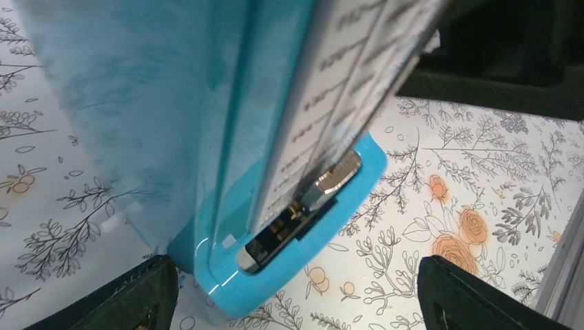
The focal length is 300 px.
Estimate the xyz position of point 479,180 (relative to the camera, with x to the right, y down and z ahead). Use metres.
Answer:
(0.161, 0.014, 0.255)

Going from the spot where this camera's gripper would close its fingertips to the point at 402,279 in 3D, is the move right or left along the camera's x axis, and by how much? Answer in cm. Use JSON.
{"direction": "right", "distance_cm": 6.6}

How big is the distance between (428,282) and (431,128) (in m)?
0.203

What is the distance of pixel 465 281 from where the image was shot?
0.236 ft

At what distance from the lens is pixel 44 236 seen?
0.409ft

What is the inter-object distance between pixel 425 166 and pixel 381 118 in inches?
2.03

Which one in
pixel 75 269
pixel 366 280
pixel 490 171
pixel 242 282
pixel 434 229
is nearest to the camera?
pixel 242 282

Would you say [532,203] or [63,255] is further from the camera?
[532,203]

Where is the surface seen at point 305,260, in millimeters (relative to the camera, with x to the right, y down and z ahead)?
(4, 32, 100)

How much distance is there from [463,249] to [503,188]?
0.091 metres

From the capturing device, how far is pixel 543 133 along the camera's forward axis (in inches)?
13.35

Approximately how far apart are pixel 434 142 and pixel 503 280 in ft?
0.379

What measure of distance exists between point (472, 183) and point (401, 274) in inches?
4.69

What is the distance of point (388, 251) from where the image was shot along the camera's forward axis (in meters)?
0.188

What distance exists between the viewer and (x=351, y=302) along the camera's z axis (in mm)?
164

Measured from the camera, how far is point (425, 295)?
90mm

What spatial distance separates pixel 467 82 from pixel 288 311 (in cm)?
12.8

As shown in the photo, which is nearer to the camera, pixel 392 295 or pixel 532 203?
pixel 392 295

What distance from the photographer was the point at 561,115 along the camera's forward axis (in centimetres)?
9.7

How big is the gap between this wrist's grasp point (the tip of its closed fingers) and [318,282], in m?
0.074

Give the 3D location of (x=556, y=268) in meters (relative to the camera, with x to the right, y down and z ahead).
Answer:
(0.218, 0.086, 0.244)

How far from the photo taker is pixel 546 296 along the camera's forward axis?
22.4cm

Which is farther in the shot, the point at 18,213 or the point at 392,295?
the point at 392,295

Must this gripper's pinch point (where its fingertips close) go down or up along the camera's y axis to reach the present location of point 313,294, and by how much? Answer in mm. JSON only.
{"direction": "down", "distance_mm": 35}

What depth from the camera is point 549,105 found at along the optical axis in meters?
0.096

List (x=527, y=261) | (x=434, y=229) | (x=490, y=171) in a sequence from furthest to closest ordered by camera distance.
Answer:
(x=490, y=171) > (x=527, y=261) > (x=434, y=229)

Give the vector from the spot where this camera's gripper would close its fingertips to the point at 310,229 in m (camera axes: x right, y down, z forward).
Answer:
(0.004, -0.013, 0.003)
